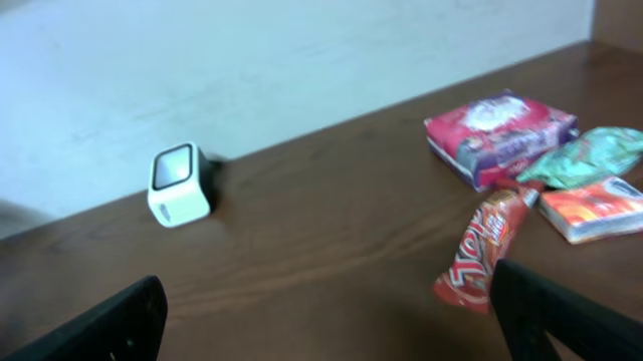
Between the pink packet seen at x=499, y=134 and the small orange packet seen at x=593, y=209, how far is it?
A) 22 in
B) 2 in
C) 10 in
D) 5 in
D
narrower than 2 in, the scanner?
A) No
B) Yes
A
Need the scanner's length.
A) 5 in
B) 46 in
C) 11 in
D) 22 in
A
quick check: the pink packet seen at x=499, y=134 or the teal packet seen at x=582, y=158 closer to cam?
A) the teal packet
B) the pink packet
A
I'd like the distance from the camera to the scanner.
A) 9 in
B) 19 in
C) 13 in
B
